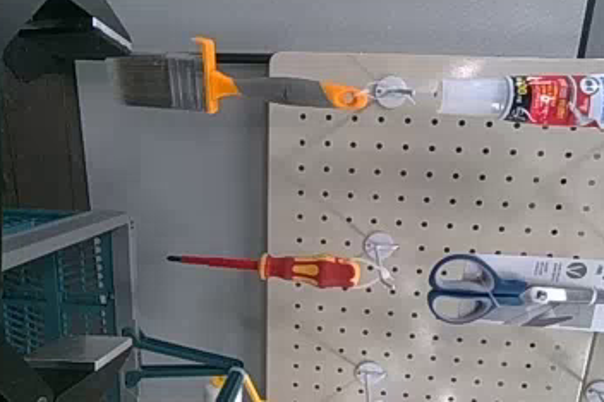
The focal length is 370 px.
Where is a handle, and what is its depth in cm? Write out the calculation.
Pixel: (285, 90)
Endpoints: (235, 85), (368, 99)
Size in pixels = √((368 - 235)² + (99 - 85)²) = 134 px
Physical size ≈ 12.9 cm
Distance = focal length · physical size / size in pixels = 370 · 12.9 / 134 = 35.6 cm
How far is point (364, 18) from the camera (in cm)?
42.5
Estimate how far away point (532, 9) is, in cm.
40.9
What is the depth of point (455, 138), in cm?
40.3
